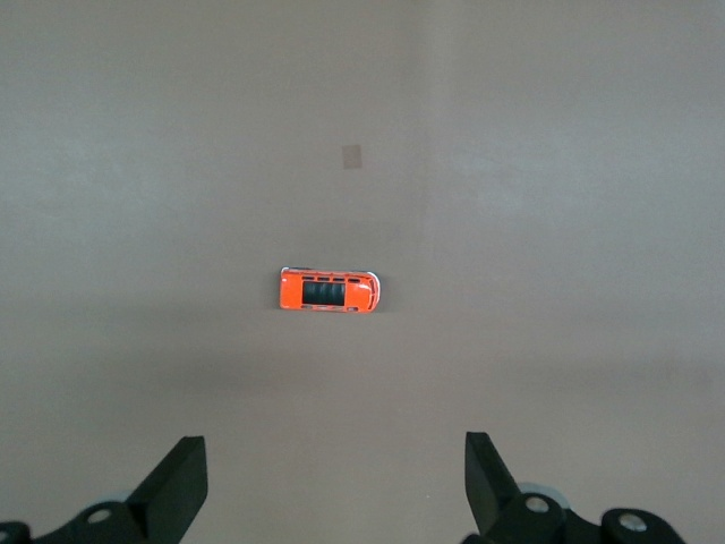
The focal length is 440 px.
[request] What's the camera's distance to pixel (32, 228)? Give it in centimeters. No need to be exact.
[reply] Looks like 54cm.
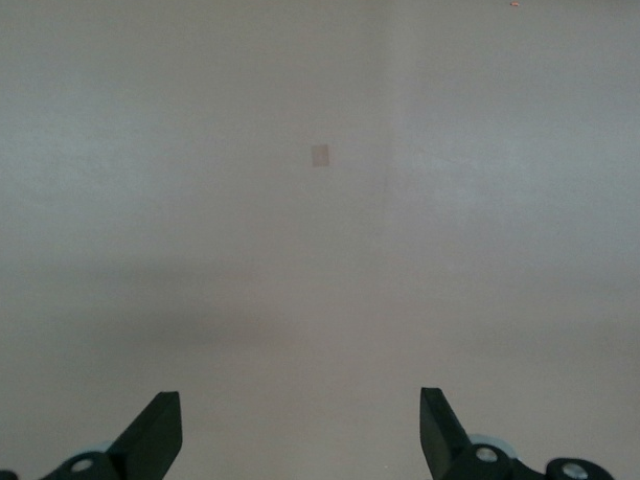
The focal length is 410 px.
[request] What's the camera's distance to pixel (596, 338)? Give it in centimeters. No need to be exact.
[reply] Looks like 59cm.
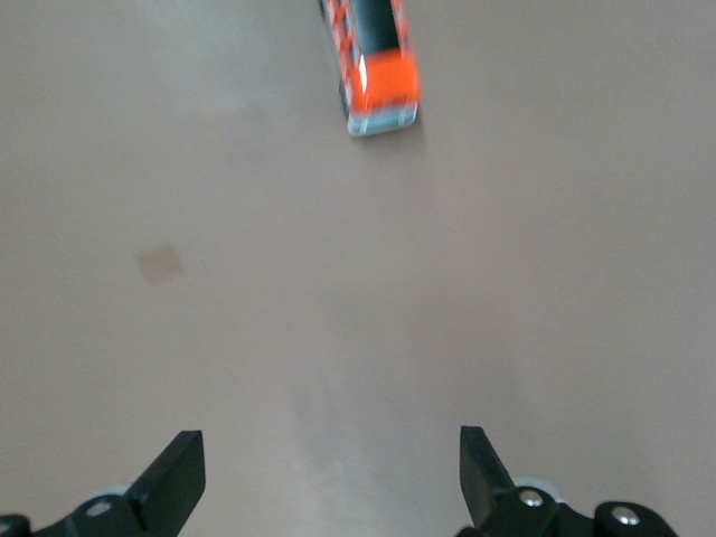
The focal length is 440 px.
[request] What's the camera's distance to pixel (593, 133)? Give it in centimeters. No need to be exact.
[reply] Looks like 33cm.
